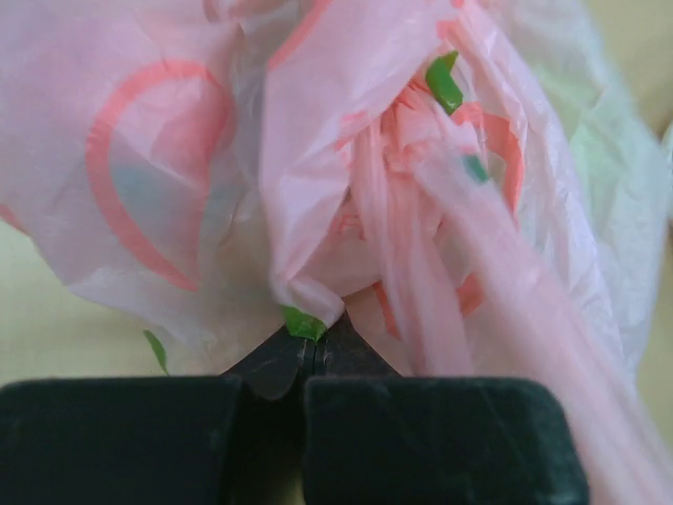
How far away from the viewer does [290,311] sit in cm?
10.4

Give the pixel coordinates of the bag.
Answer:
[314,157]

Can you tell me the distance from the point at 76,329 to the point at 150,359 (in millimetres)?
36

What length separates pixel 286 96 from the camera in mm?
92

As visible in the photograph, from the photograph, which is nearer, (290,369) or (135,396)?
(135,396)

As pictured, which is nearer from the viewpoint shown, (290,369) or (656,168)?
(290,369)

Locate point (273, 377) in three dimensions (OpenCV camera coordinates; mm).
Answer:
(-12, 23, 78)

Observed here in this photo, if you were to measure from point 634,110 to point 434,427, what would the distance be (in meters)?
0.393

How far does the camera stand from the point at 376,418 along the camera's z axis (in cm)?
3.3

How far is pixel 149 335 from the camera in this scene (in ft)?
0.638

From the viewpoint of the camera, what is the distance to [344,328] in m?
0.109

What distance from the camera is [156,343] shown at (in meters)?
0.191

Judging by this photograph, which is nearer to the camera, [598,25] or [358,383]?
[358,383]

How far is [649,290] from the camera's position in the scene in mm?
317

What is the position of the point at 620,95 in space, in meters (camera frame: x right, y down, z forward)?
(0.219, -0.127, 0.316)

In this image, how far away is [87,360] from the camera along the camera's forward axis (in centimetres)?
19.2

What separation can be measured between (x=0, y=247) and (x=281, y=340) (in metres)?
0.159

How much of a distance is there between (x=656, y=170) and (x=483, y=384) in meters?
0.374
